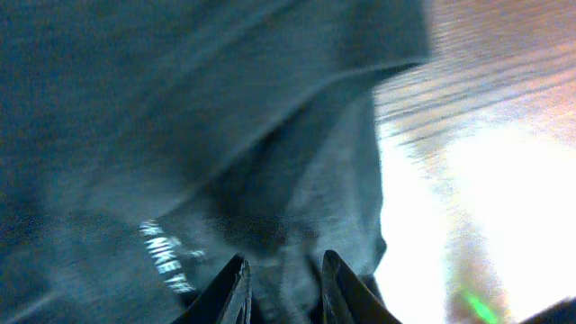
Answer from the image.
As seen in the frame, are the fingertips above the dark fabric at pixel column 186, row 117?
no
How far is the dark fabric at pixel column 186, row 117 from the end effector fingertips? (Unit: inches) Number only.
3.4
